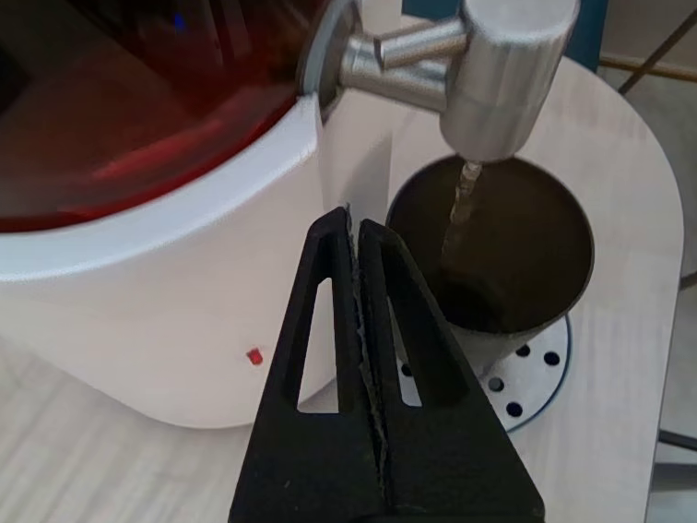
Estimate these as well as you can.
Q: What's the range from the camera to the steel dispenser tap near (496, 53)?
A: 14.0 cm
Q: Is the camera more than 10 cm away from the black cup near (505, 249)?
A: yep
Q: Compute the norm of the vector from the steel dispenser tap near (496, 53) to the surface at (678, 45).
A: 138.1 cm
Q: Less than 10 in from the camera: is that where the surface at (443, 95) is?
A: yep
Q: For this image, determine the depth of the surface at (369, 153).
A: 24.0 cm
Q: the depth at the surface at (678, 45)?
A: 129.5 cm
